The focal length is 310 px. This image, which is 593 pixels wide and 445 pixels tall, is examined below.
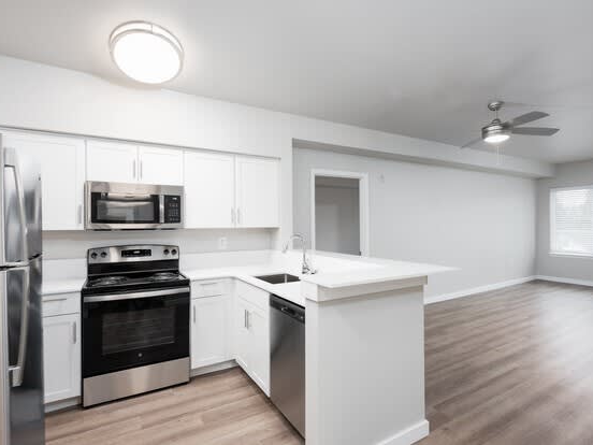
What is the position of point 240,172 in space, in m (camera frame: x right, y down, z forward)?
(-0.60, -0.53, 3.37)

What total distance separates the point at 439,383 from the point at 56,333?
3.07 meters

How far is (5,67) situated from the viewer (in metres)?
2.45

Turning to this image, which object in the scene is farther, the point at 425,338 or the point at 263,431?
the point at 425,338

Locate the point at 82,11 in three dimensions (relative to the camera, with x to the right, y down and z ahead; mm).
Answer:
(-1282, -1266, 1927)

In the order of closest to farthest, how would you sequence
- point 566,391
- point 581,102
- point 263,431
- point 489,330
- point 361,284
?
point 361,284 → point 263,431 → point 566,391 → point 581,102 → point 489,330

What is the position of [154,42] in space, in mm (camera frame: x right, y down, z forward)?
(-913, -1158, 2054)

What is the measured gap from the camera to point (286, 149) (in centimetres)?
363

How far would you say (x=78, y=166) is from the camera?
2685mm

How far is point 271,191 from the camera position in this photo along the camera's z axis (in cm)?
356

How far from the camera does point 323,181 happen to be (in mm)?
5991

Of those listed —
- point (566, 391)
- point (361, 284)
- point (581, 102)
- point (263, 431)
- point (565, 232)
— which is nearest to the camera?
point (361, 284)

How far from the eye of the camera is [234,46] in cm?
230

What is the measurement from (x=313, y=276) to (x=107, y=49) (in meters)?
2.25

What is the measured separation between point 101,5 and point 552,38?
2.92 metres

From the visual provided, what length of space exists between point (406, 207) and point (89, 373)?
443cm

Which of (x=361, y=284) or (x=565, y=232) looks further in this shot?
(x=565, y=232)

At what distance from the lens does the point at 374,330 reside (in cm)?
185

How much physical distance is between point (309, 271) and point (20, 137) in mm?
2524

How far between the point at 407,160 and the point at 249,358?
3771 mm

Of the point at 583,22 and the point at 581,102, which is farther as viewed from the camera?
the point at 581,102

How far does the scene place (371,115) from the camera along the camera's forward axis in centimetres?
370

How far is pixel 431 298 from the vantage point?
519cm
